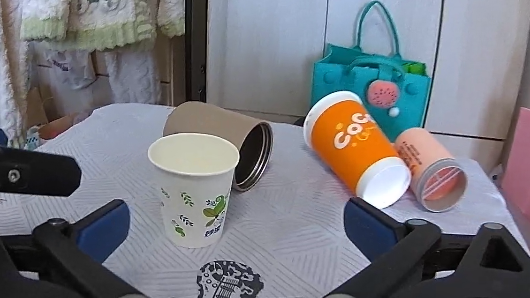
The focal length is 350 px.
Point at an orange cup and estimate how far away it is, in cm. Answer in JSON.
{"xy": [355, 150], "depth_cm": 34.2}
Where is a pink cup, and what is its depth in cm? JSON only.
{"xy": [427, 167], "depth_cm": 32.1}
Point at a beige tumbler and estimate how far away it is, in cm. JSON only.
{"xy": [214, 120], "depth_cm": 35.3}
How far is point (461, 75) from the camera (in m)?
0.900
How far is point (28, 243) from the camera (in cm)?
7.7
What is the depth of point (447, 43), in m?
0.878
